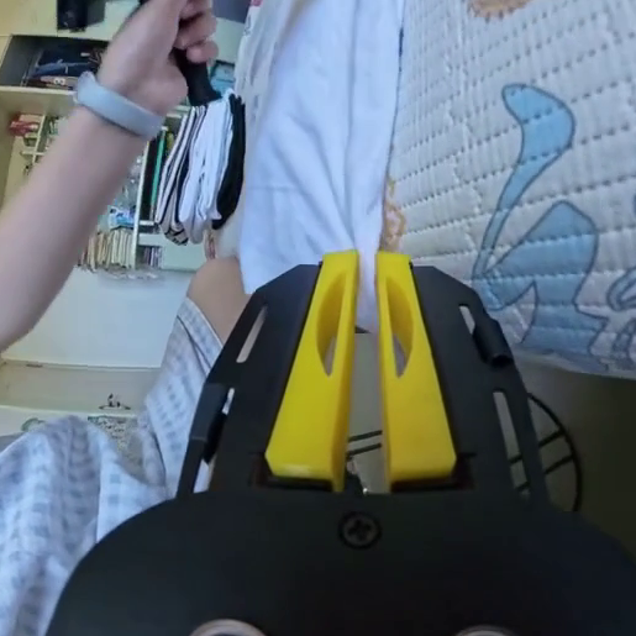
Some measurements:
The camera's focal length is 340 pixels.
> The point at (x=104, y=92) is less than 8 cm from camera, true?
No
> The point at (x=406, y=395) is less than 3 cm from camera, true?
No
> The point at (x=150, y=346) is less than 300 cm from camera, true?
Yes
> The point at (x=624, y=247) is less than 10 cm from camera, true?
Yes
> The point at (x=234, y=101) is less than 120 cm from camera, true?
Yes
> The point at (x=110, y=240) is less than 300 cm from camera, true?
Yes
